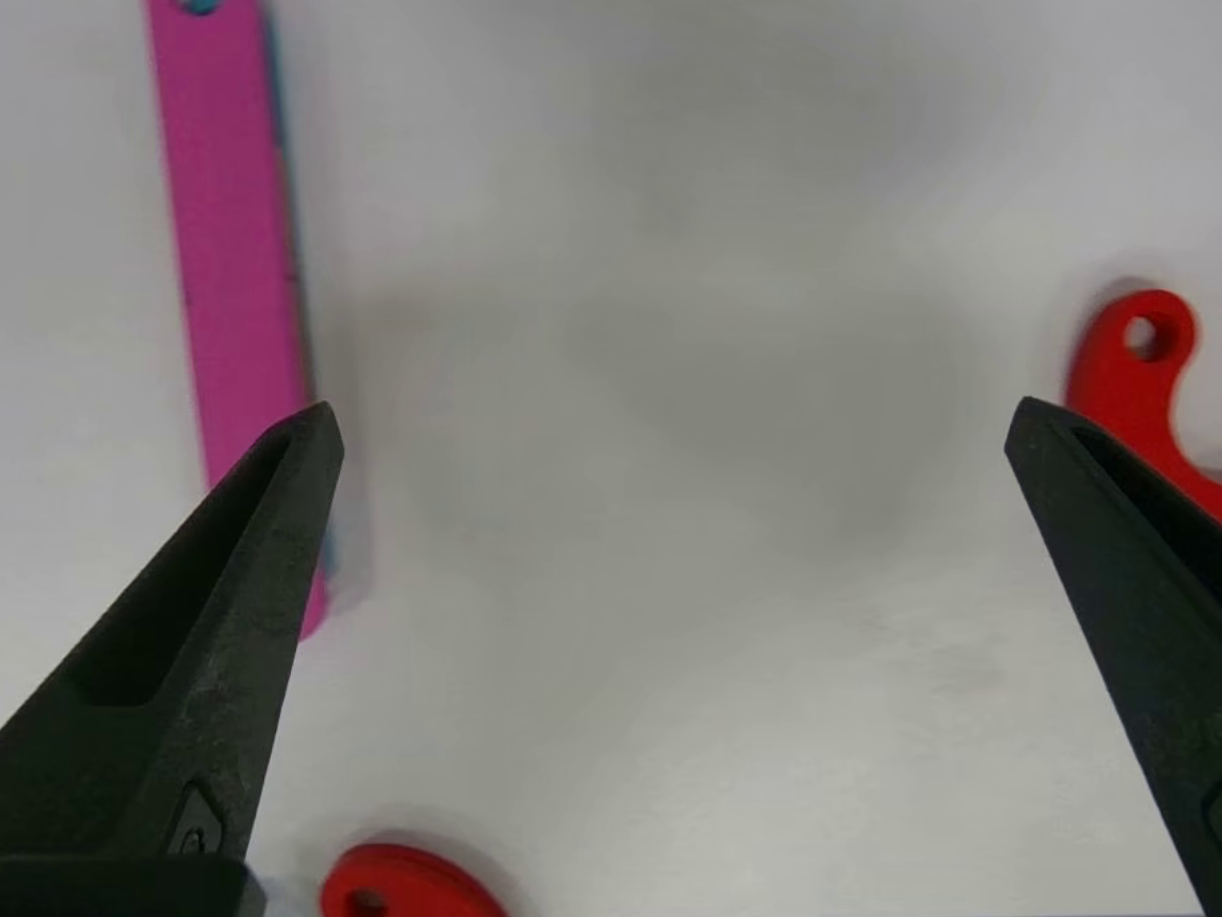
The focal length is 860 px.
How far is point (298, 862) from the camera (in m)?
0.19
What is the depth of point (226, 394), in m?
0.16
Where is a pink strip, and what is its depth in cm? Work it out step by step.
Pixel: (212, 60)
Edges: (176, 237), (287, 222)
Apparent span = √((287 − 176)² + (237 − 222)²) = 112 px
True span ≈ 2.0 cm
Distance = focal length × true span ÷ apparent span = 860 × 2.0 ÷ 112 = 15.4 cm
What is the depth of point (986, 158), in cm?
17.0
